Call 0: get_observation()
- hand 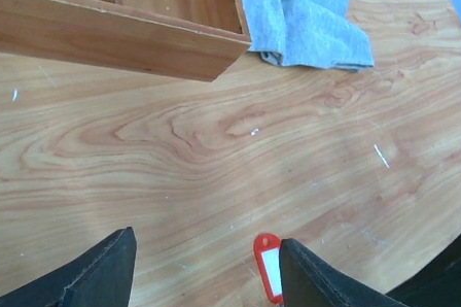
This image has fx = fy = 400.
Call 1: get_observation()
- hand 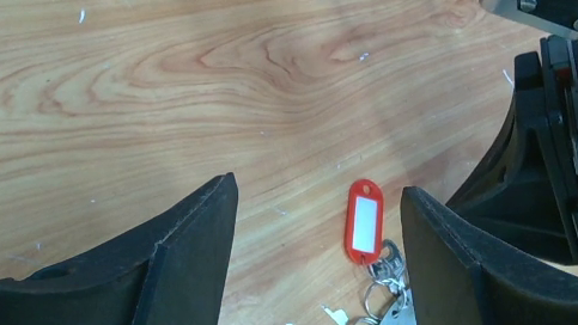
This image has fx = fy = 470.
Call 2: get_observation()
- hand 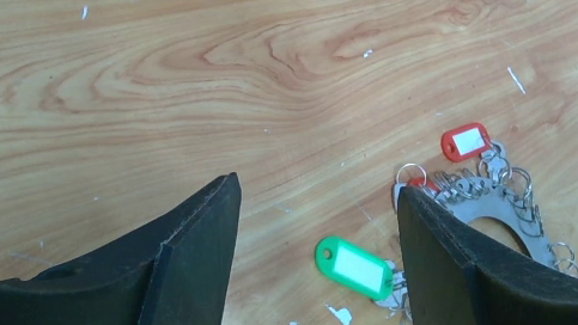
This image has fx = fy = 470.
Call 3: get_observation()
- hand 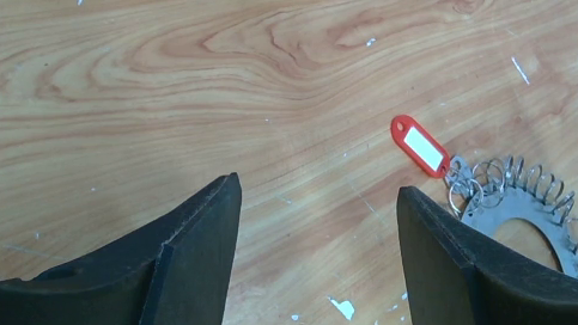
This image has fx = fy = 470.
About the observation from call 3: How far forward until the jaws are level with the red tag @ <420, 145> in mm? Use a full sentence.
The approach-axis offset between the TCP and the red tag @ <420, 145> is 101 mm.

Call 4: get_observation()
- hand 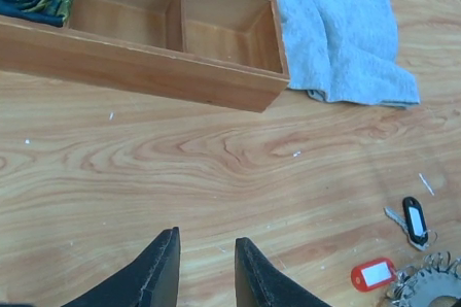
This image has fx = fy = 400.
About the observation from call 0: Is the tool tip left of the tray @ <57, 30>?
no

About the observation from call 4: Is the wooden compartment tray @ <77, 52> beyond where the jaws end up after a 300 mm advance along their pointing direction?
no

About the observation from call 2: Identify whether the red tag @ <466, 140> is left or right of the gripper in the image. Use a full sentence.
Aligning the TCP with the red tag @ <466, 140> requires a shift to the right.

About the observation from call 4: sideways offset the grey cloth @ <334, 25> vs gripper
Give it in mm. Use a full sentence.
The side-to-side move that centers the gripper on the grey cloth @ <334, 25> is 122 mm right.

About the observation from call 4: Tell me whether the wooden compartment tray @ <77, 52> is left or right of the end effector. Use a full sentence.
Relative to my fingers, the wooden compartment tray @ <77, 52> is on my left.

